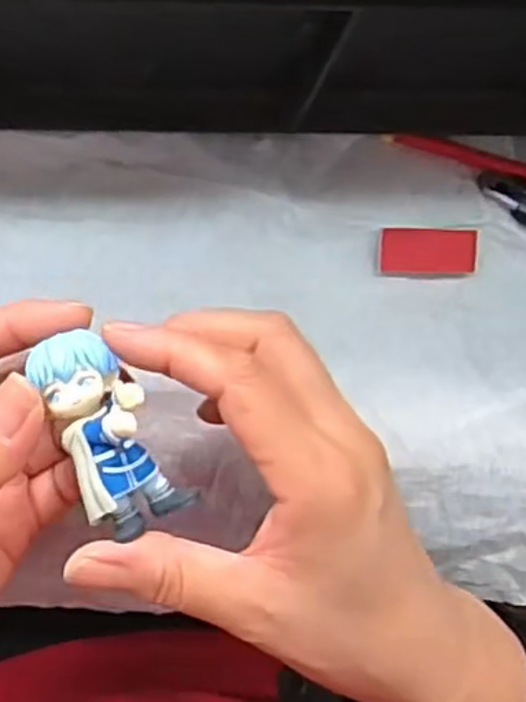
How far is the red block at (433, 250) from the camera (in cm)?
32.5
